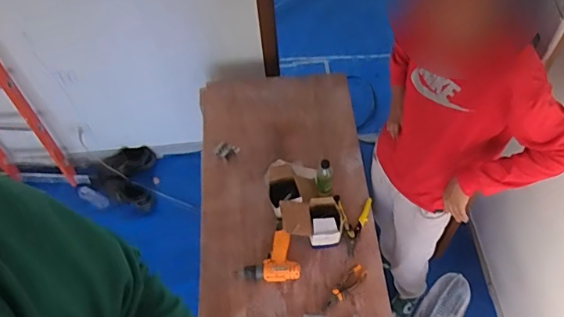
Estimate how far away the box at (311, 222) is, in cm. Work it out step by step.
Edges: (281, 222), (344, 222)
Actual size ≈ 21.0 cm
Size in the image = 344 - 281 = 63 px
Focal length ≈ 460 px
Distance from the camera = focal length · actual size / size in the image = 460 · 21.0 / 63 = 153.3 cm
